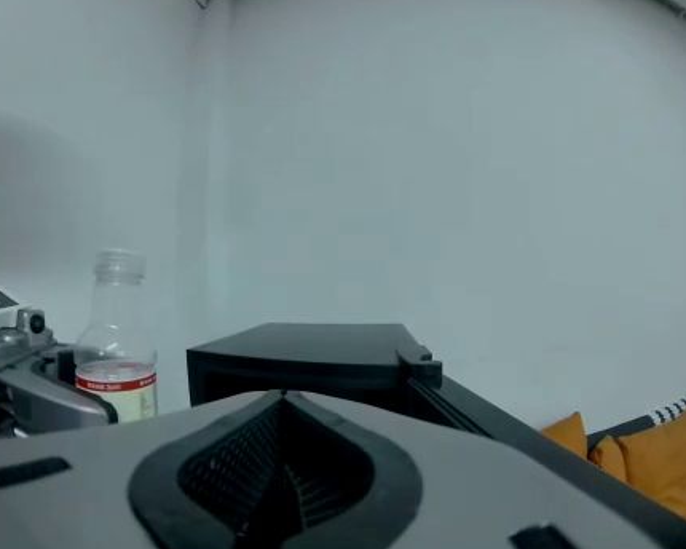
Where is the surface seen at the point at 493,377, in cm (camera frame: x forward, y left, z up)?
(60.4, -42.1, -27.2)

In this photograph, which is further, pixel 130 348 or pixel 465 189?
pixel 465 189

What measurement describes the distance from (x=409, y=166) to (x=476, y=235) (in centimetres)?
25.7

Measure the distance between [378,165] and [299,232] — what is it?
11.74 inches

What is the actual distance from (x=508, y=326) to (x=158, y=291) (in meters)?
1.005

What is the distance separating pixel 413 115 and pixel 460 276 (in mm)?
479

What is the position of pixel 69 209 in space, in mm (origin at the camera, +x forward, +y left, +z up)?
(327, 619, 162)

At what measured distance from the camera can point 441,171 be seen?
0.643m

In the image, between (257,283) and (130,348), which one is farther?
(257,283)

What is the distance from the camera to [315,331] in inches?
21.69

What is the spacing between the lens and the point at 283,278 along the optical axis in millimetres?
680

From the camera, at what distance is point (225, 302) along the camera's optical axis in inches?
26.97

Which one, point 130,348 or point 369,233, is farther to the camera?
point 369,233

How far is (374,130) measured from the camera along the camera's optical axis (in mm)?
671

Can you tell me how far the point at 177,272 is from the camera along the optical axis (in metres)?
0.663

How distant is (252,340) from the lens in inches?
17.11

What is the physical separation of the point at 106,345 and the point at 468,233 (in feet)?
2.397

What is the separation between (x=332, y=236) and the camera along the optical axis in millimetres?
673

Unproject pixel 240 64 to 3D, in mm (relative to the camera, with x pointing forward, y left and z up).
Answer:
(732, 365, 856)

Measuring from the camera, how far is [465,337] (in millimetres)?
622

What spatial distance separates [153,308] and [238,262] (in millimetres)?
302
